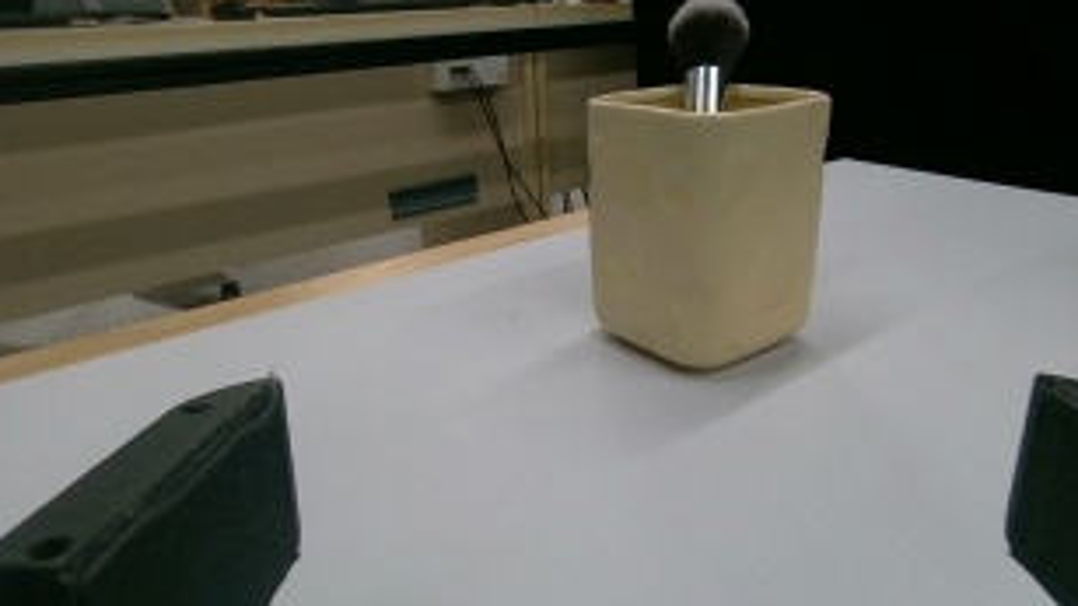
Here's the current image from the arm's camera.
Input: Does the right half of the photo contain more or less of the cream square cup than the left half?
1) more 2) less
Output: 1) more
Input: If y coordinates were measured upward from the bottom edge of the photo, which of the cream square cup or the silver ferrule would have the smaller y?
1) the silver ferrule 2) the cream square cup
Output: 2) the cream square cup
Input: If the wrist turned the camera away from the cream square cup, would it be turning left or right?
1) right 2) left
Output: 2) left
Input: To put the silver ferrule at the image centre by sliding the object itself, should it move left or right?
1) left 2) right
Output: 1) left
